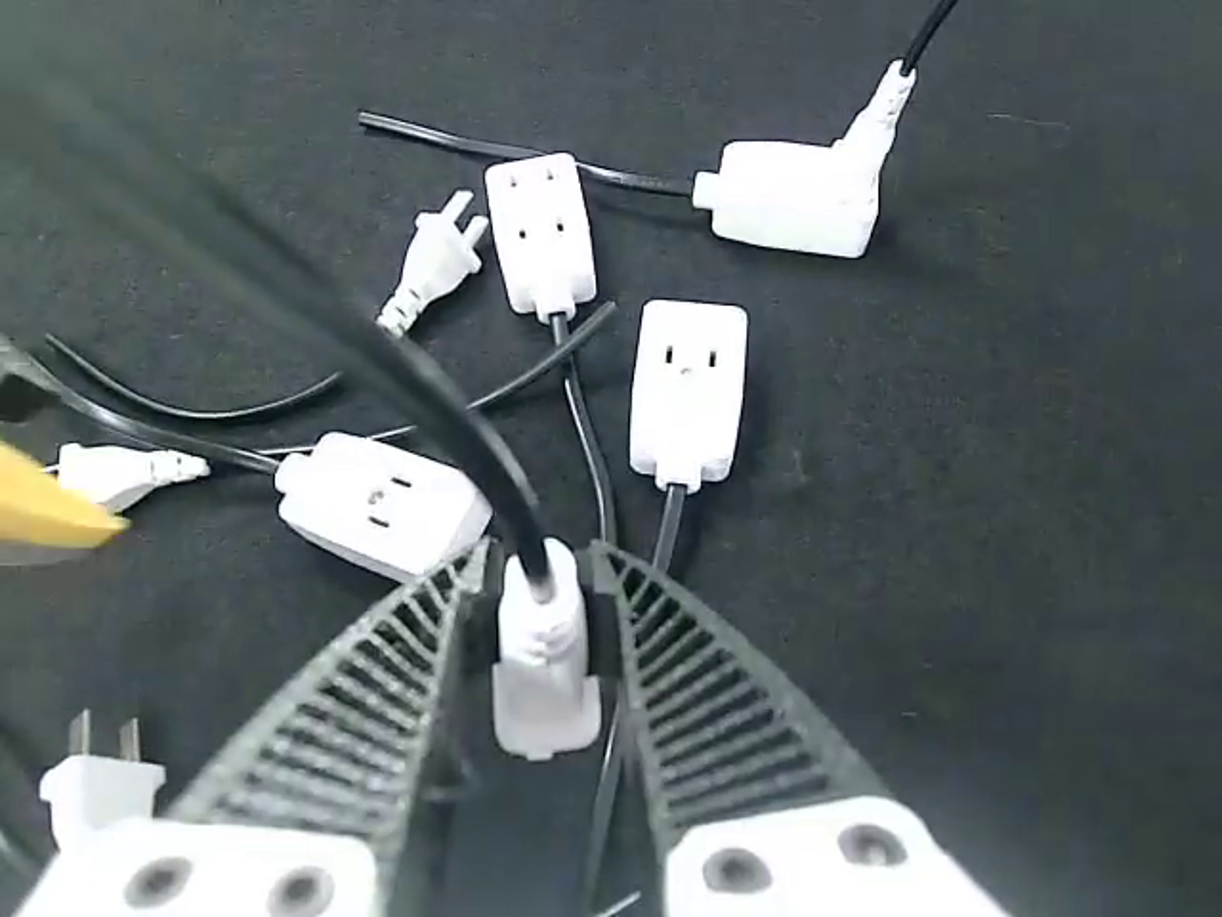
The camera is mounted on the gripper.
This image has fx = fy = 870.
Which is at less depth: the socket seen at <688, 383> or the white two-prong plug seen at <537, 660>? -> the white two-prong plug
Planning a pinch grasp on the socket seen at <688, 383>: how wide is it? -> ~31 mm
